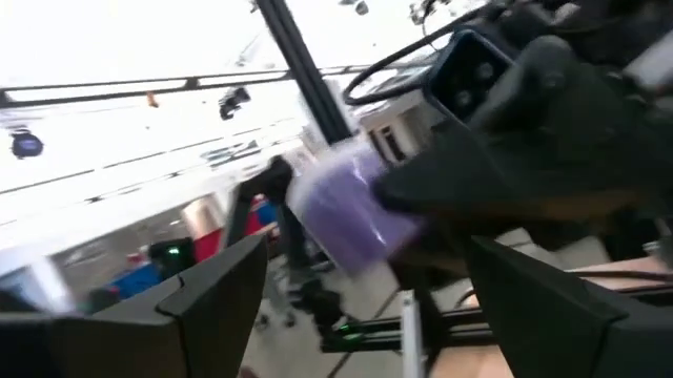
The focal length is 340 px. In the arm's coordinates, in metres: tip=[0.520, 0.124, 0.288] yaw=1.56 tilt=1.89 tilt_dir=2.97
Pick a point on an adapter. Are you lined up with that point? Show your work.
Adapter: pixel (339, 218)
Where the gripper would land, going straight down: (369, 249)
Offset right in the picture ≈ -0.004 m
Offset up in the picture ≈ 0.007 m
Picture right, in the arm's axes = (cos(yaw), sin(yaw)) = (cos(1.56), sin(1.56)) = (0.011, 1.000)
Picture up, in the arm's axes = (-sin(yaw), cos(yaw)) = (-1.000, 0.011)
Move = offset right · picture right + offset up · picture up = -0.004 · (0.011, 1.000) + 0.007 · (-1.000, 0.011) = (-0.007, -0.004) m
New position = tip + move = (0.520, 0.124) + (-0.007, -0.004) = (0.513, 0.120) m
Length of the move = √((-0.007)² + (-0.004)²) = 0.008 m
Lined up (within 0.02 m)? 0.008 < 0.02, so yes
